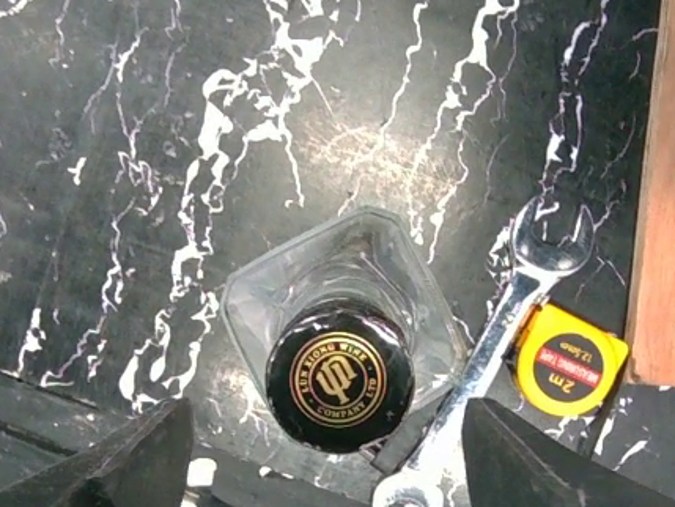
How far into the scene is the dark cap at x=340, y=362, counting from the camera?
It's roughly 134 millimeters from the lens.

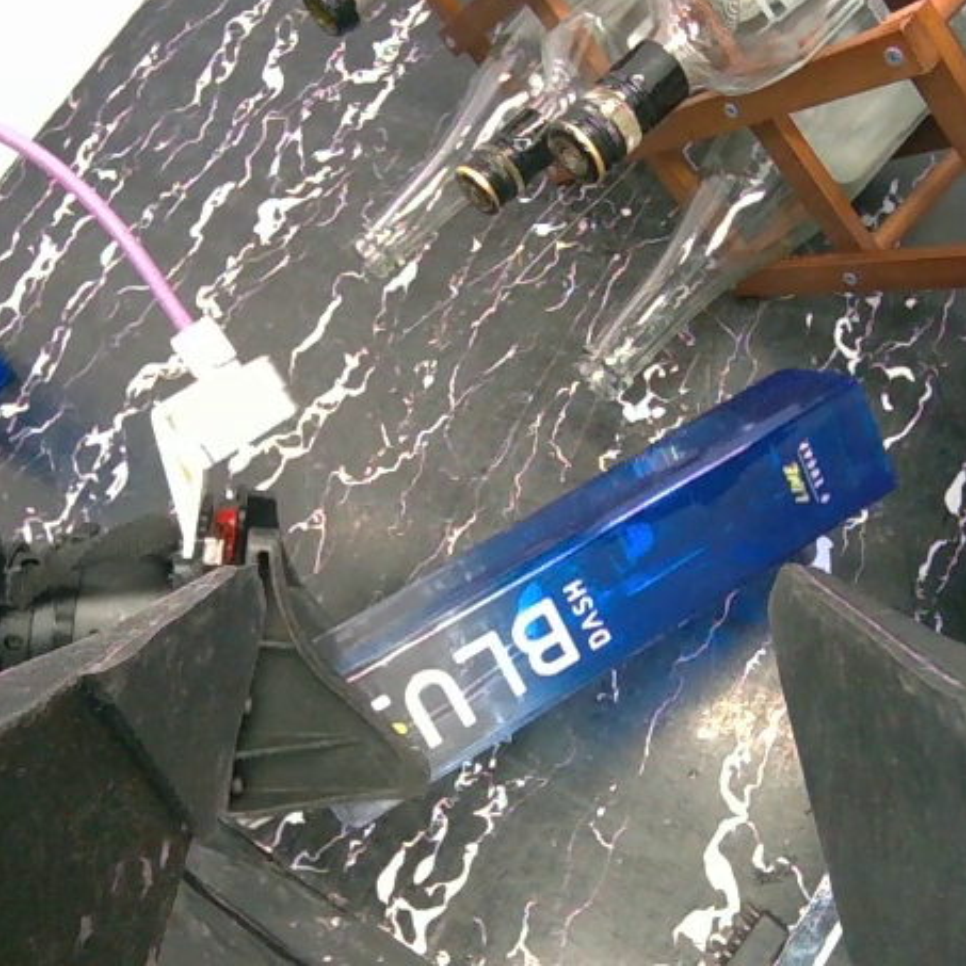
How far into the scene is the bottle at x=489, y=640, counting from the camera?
It's roughly 361 millimeters from the lens.

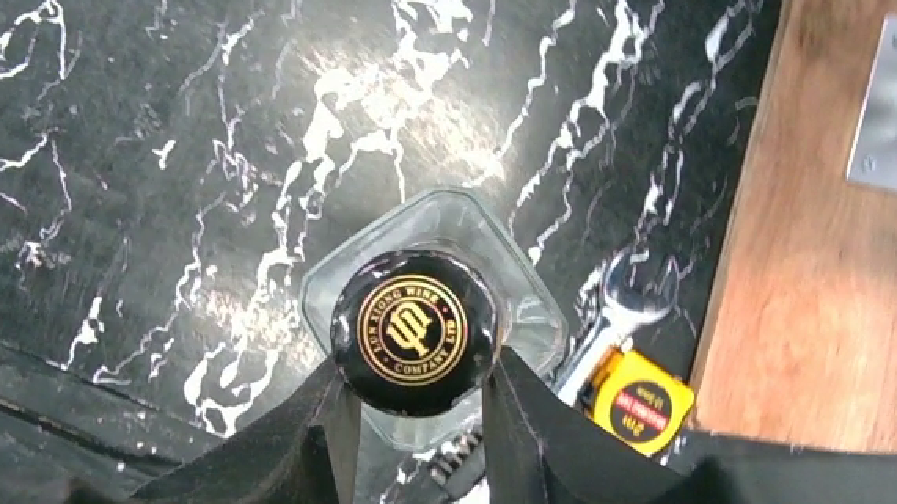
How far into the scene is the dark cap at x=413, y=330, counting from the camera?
It's roughly 119 millimeters from the lens.

